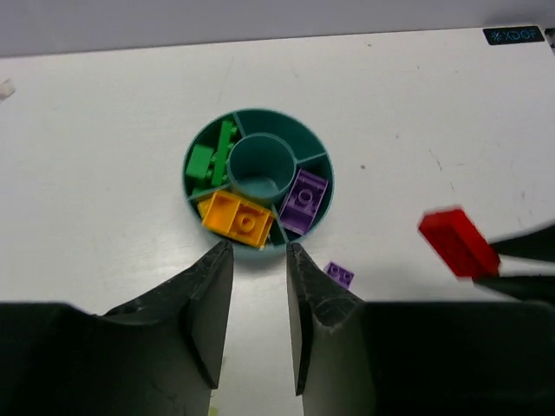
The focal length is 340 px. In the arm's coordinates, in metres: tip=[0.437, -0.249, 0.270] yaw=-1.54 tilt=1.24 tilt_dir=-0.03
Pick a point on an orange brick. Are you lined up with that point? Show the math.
Orange brick: pixel (236, 218)
Where the gripper would land if lowered straight down: (231, 300)
Gap right in the picture ~ -0.004 m
Gap up in the picture ~ 0.058 m
Picture right, in the arm's axes = (cos(yaw), sin(yaw)) = (cos(-1.54), sin(-1.54)) = (0.031, -1.000)
Picture up, in the arm's axes = (-sin(yaw), cos(yaw)) = (1.000, 0.031)
Move = gap right * picture right + gap up * picture up = -0.004 * (0.031, -1.000) + 0.058 * (1.000, 0.031) = (0.058, 0.006) m
New position = tip + move = (0.437, -0.249) + (0.058, 0.006) = (0.495, -0.243) m
Length of the move = sqrt(0.058**2 + 0.006**2) = 0.058 m
Lined up (within 0.02 m)? 0.058 >= 0.02, so no
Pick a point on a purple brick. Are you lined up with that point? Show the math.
Purple brick: pixel (303, 199)
Where the gripper would land if lowered straight down: (231, 300)
Gap right in the picture ~ 0.063 m
Gap up in the picture ~ 0.091 m
Picture right, in the arm's axes = (cos(yaw), sin(yaw)) = (cos(-1.54), sin(-1.54)) = (0.031, -1.000)
Picture up, in the arm's axes = (-sin(yaw), cos(yaw)) = (1.000, 0.031)
Move = gap right * picture right + gap up * picture up = 0.063 * (0.031, -1.000) + 0.091 * (1.000, 0.031) = (0.093, -0.060) m
New position = tip + move = (0.437, -0.249) + (0.093, -0.060) = (0.530, -0.309) m
Length of the move = sqrt(0.093**2 + (-0.060)**2) = 0.111 m
Lined up (within 0.02 m)? 0.111 >= 0.02, so no
